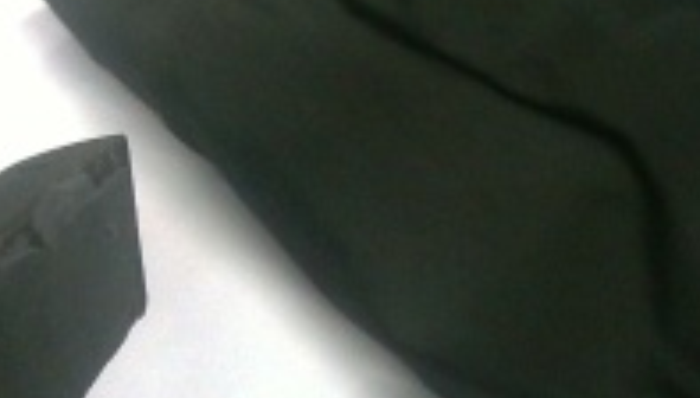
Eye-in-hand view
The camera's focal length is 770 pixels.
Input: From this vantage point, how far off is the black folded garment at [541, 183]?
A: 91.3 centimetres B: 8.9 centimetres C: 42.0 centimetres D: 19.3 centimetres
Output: D
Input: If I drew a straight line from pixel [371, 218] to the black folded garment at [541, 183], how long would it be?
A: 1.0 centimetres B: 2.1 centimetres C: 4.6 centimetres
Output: C
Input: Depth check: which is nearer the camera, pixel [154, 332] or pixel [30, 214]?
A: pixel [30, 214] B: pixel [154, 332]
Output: A
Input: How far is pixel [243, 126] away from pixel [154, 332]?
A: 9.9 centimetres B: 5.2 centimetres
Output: B
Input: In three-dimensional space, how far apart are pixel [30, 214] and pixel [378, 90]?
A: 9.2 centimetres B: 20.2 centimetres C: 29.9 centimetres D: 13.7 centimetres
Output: D
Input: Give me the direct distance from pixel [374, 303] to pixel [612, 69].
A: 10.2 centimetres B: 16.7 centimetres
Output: A
